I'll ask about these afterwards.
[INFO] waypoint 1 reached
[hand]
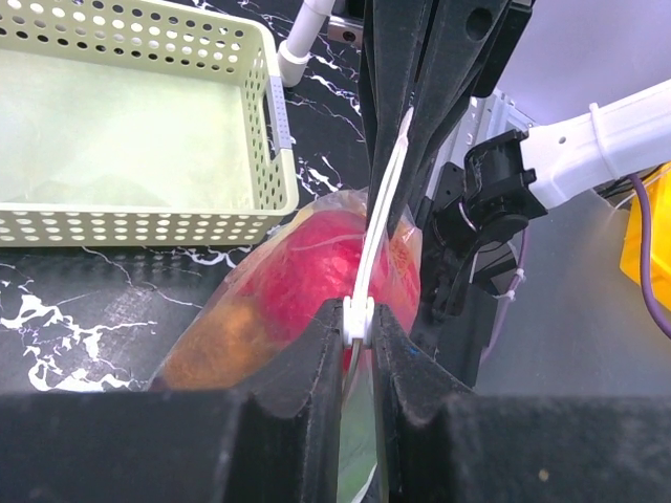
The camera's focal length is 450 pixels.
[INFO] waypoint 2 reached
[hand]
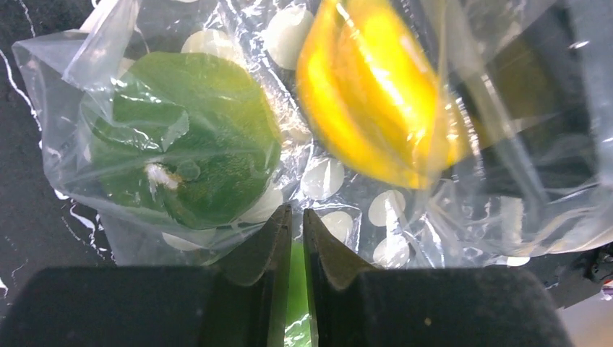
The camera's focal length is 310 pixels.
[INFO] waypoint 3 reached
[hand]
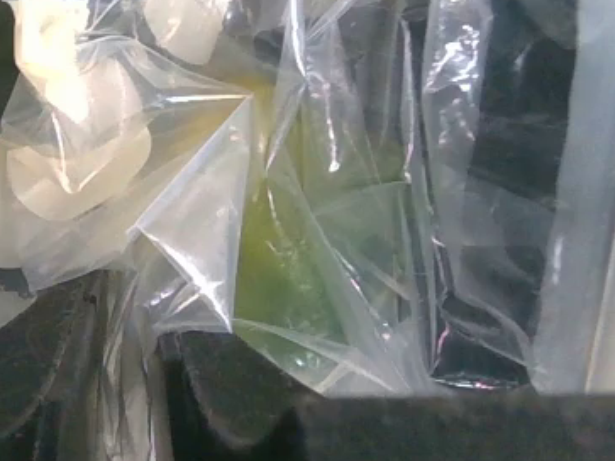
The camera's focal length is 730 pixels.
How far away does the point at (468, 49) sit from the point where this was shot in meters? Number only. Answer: 0.141
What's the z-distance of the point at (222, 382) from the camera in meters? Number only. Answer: 0.081
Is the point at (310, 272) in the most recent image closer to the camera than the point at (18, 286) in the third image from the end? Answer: Yes.
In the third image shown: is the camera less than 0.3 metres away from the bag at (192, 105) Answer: Yes.
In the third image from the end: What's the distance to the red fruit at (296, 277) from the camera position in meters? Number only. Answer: 0.187
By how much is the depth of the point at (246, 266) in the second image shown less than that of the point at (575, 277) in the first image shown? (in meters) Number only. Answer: 0.519
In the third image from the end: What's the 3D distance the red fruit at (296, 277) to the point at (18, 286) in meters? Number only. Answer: 0.280
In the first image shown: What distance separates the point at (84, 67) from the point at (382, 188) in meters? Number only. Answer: 0.413
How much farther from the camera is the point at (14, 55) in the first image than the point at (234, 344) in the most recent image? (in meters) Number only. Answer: 0.326
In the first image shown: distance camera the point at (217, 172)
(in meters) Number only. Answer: 0.454
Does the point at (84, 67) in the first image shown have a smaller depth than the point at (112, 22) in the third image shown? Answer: No.
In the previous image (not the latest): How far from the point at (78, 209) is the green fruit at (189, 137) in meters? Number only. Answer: 0.087
